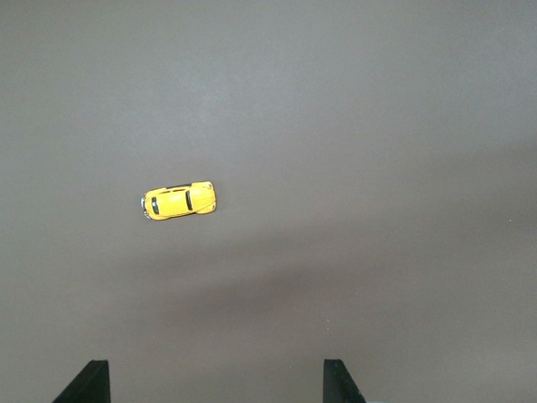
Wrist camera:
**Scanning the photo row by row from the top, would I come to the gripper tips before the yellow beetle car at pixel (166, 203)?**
no

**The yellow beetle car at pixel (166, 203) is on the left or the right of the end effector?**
left

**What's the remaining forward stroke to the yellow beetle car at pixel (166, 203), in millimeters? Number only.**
370

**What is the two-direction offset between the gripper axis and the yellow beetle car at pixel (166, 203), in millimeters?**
98 to the left, then 67 up

